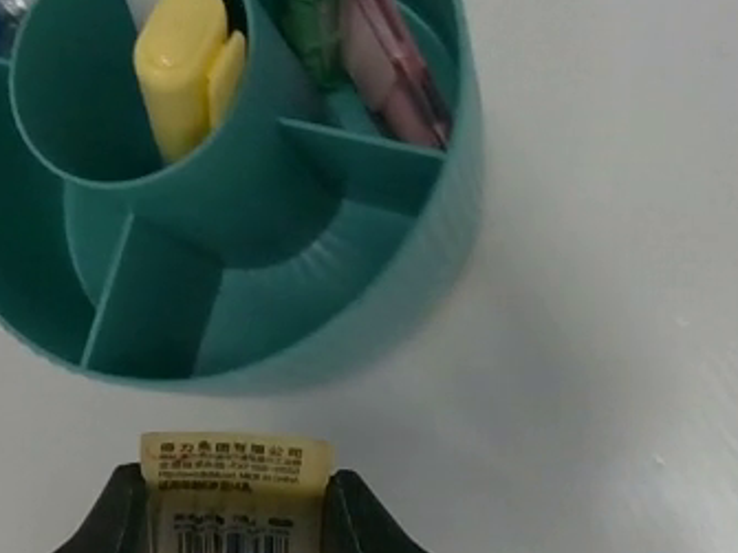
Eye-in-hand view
- Give me the depth of the spot at 375,536. Answer in cm. Number only.
= 10.9
- I need to know which is nearer the camera, the spot at 432,534 or the spot at 104,131.
= spot at 104,131
- Guess how far the spot at 307,208 is from the lens. Answer in cm. Number only.
= 25.6
- depth from camera for the spot at 351,239
Answer in cm. Number only.
= 27.9
- Depth to the spot at 494,117, please. Answer in cm. Number only.
= 30.5
- How far is the spot at 675,439 from where the picture was taken in cm? Number only.
= 27.4
